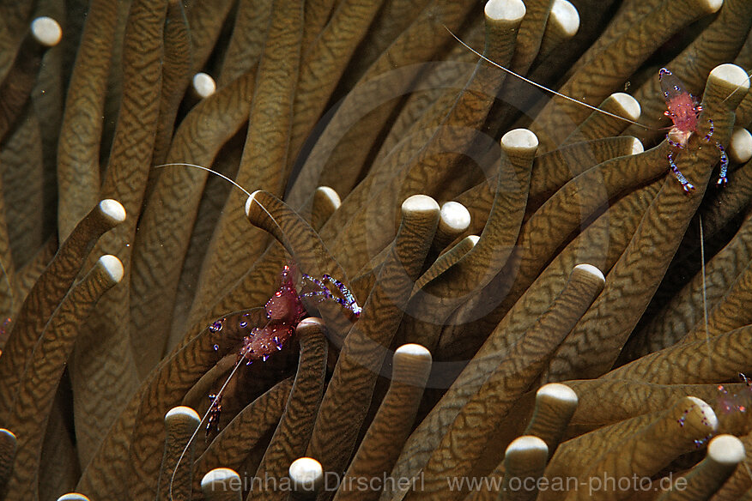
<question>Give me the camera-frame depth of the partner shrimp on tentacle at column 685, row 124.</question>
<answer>0.144 meters</answer>
